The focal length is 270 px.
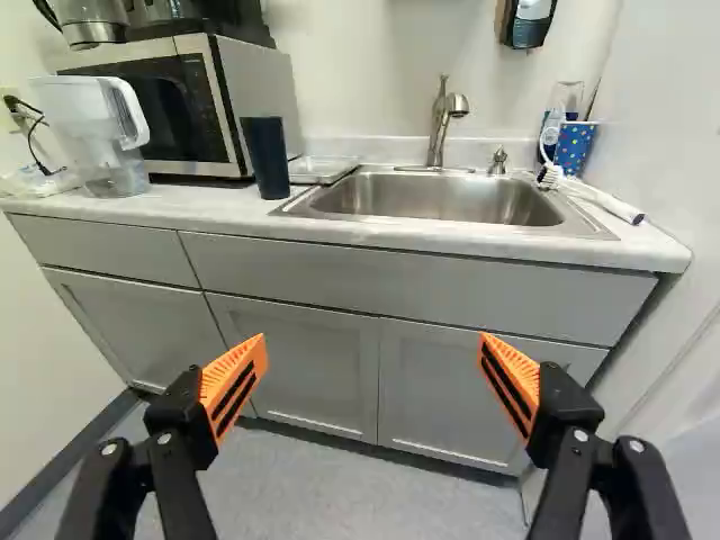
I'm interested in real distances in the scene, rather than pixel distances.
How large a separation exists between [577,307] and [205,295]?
30.28 inches

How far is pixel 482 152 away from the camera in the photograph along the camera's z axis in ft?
2.738

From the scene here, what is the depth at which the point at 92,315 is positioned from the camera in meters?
0.796

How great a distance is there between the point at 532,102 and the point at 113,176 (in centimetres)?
111.7

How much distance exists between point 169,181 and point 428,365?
845 millimetres

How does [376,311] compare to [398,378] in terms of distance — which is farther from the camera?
[398,378]

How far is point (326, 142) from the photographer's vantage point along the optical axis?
3.040ft

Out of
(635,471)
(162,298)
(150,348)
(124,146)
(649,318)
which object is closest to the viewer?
(635,471)

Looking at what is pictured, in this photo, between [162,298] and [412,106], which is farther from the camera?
[412,106]

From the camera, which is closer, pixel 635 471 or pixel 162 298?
pixel 635 471

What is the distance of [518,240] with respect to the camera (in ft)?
1.385

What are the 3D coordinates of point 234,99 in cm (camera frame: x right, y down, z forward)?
(-30.1, -40.3, 58.6)

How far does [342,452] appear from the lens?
2.727 feet

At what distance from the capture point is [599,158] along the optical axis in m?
0.639

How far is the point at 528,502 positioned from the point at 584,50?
1210 millimetres

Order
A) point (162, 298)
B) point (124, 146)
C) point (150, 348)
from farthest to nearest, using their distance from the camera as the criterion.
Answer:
point (150, 348)
point (162, 298)
point (124, 146)

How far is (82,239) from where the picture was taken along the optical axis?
25.40 inches

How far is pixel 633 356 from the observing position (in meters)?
0.431

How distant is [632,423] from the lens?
41.3 cm

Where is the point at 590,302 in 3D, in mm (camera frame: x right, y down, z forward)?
(362, 35, 435)

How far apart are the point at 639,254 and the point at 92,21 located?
1214 millimetres

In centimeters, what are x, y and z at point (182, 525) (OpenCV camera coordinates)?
(-5.5, 7.3, 7.6)

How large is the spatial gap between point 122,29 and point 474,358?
110.9 centimetres
